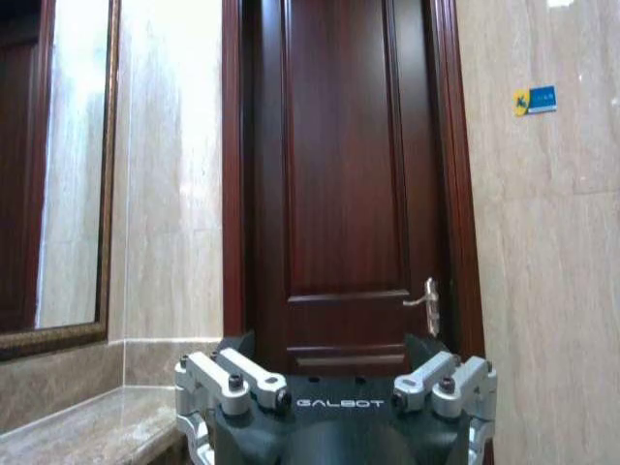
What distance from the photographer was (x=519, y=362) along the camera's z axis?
0.95m

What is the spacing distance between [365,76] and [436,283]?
638mm

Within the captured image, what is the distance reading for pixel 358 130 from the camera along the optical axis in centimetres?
119.6

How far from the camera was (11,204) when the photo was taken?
1175mm

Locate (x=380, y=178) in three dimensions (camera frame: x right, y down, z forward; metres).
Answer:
(0.244, -0.160, 1.164)

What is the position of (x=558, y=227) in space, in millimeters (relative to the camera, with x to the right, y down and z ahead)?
(756, -22, 969)

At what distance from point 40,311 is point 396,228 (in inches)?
53.12

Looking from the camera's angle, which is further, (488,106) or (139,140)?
(139,140)

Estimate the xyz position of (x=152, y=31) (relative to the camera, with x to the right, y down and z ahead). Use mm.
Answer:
(-676, -643, 1311)

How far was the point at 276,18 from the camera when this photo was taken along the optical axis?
4.231ft

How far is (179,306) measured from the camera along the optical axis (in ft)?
3.83

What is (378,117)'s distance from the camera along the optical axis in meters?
1.19

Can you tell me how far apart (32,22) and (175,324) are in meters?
1.23

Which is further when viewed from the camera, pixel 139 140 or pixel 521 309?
pixel 139 140

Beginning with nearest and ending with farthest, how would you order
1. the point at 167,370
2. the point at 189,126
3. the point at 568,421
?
the point at 568,421
the point at 167,370
the point at 189,126

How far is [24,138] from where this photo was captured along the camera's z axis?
52.41 inches

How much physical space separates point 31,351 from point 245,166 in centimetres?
71.5

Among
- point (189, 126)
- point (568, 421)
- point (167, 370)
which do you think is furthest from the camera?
point (189, 126)

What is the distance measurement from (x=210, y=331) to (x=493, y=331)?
0.94 m

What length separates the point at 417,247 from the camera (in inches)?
44.06

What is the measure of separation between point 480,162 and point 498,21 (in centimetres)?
38.1

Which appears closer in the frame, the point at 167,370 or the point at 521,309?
the point at 521,309

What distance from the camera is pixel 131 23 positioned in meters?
1.34
